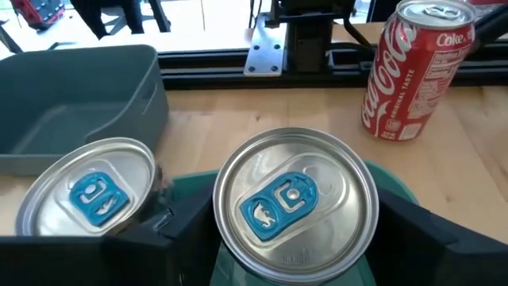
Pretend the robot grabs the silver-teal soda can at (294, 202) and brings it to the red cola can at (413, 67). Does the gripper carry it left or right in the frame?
right
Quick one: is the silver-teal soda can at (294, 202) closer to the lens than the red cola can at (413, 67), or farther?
closer
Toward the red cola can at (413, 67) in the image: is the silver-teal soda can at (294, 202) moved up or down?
up
